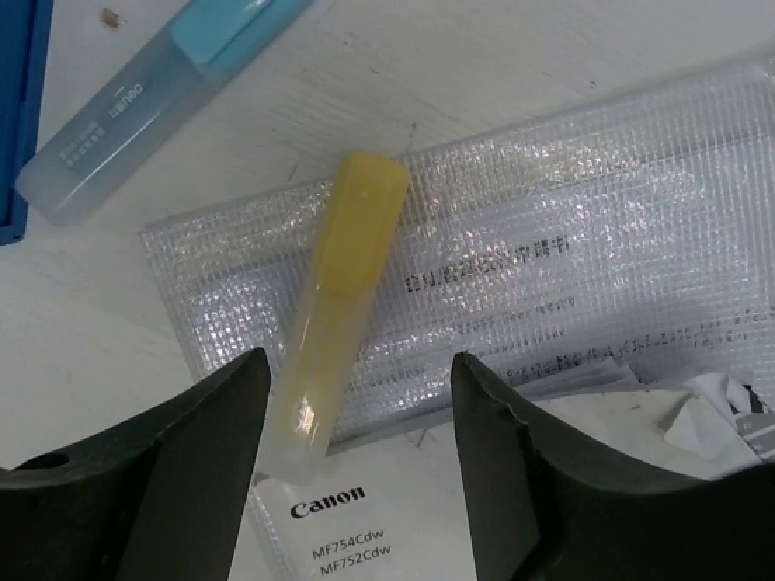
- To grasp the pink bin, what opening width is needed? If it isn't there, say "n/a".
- n/a
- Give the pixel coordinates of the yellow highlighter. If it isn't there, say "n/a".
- column 340, row 295
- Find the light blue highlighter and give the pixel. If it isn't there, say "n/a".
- column 164, row 91
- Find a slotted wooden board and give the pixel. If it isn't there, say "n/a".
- n/a
